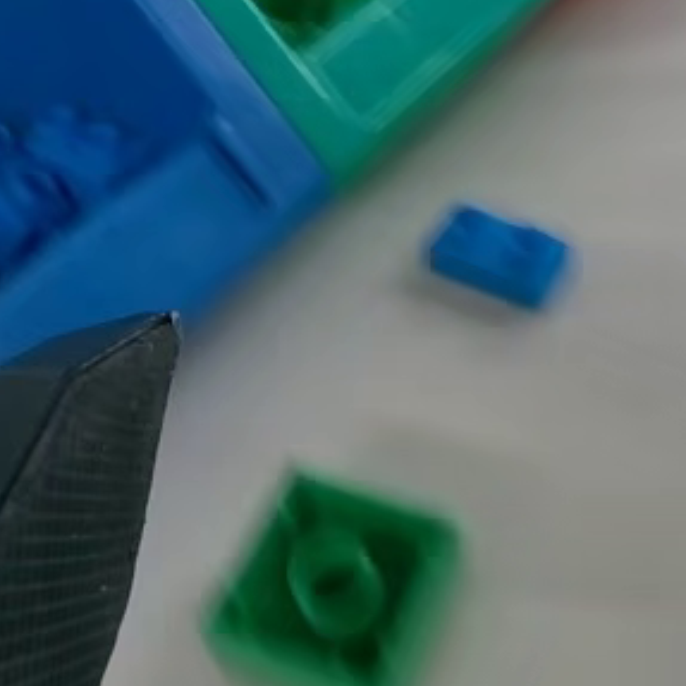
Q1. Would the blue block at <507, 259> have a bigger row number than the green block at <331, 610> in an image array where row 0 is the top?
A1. No

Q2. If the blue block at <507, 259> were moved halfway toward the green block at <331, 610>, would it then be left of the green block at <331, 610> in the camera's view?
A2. No

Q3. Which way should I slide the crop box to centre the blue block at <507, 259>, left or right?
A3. Right

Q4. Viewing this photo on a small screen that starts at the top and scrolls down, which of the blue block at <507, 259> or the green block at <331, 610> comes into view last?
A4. The green block

